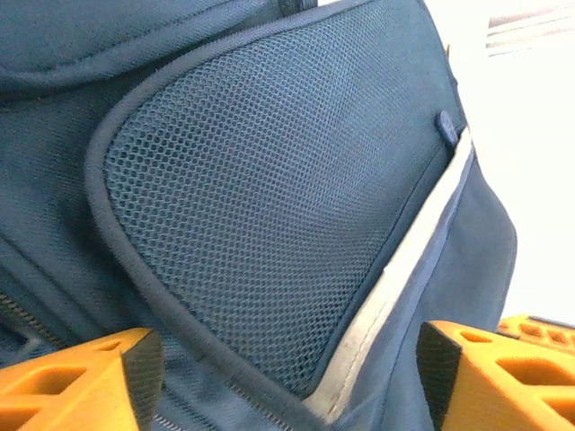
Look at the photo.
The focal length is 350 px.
**From the jaws, how far left or right is the backpack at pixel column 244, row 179?**
left by 0.014 m

**How should the TCP move vertically in its camera image, up or down, to point straight at the backpack?**
up

**How far is the backpack in front of your fingers, counting only the gripper's forward direction?**
~0.028 m

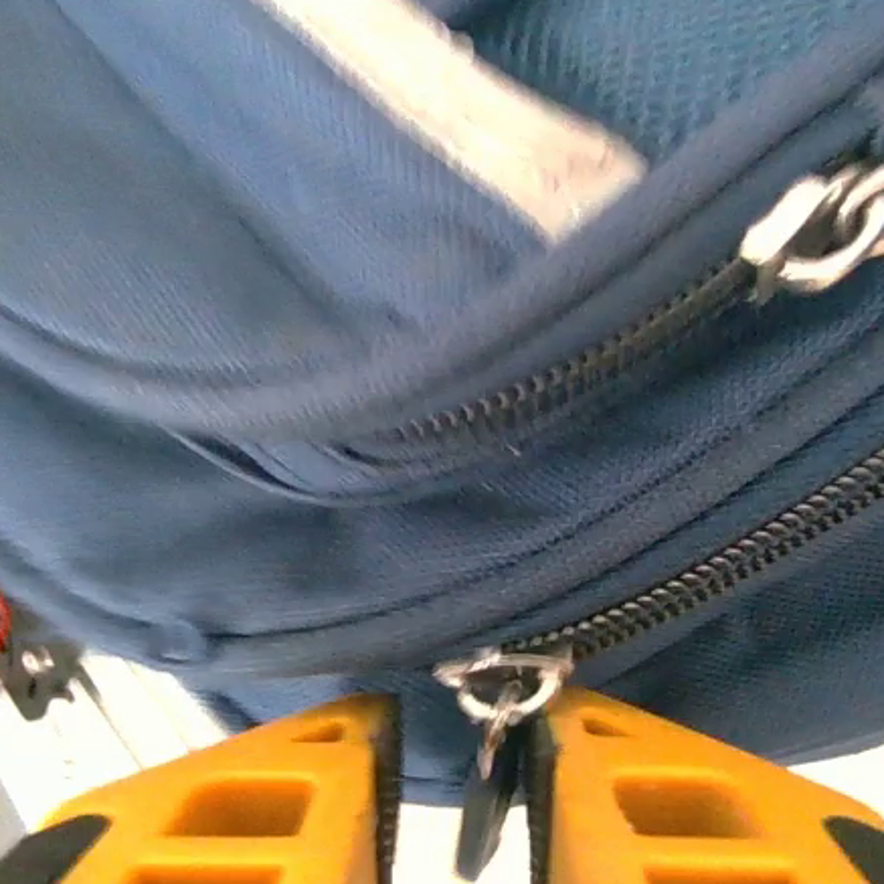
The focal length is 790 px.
**From the jaws, how far left or right is the backpack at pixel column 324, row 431?**
left by 0.015 m

**How should the TCP move vertically in its camera image, up or down, to point straight at the backpack?**
up

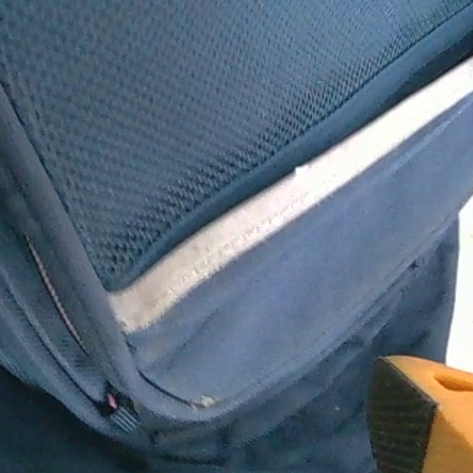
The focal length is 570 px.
**From the jaws, how far left or right is the backpack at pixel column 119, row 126?**
left by 0.010 m

**How should the TCP move vertically in its camera image, up or down, to point straight at the backpack?**
up

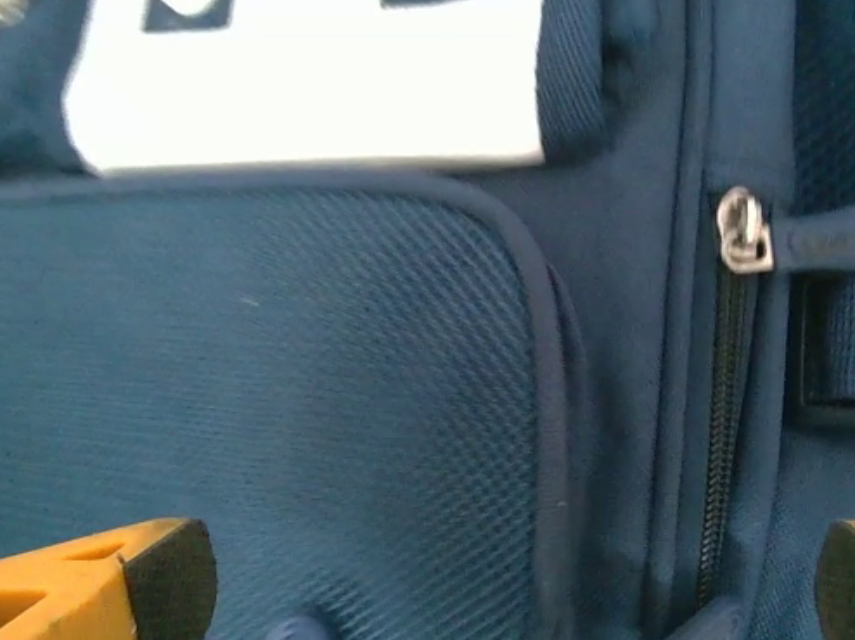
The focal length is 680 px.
**How should the TCP move vertically in its camera image, up or down, to point straight at the backpack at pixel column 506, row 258?**
up

